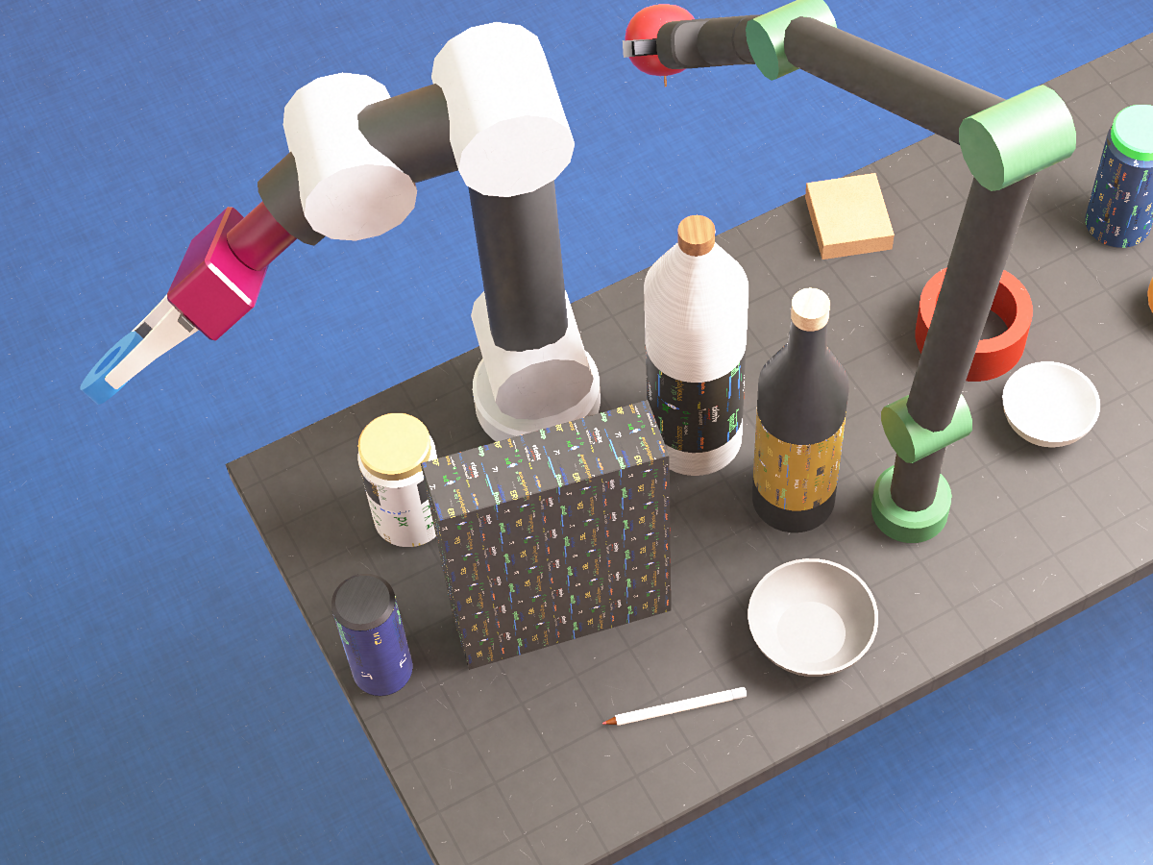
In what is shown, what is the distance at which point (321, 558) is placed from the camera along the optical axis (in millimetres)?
1829

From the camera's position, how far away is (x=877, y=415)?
1885 mm

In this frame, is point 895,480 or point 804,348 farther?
point 895,480

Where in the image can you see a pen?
(677, 706)

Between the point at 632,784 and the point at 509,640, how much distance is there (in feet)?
0.535

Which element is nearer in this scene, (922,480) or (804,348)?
(804,348)

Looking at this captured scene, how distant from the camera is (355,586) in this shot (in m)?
1.660

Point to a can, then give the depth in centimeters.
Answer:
(372, 633), 164.9 centimeters

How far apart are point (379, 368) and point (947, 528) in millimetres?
1299

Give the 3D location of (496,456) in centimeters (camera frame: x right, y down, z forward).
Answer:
(-6.3, 1.8, 156.9)

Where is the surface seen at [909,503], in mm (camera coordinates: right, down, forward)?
(295, 62, 1776)

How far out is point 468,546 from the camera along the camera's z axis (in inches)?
62.43

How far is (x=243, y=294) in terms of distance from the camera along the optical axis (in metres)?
1.605

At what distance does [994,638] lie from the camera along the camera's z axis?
1756mm

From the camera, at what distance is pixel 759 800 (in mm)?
2556

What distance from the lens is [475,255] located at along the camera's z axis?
9.990 ft

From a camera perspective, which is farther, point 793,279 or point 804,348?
point 793,279

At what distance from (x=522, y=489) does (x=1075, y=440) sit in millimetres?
569

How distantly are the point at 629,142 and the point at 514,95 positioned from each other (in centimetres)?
166.0
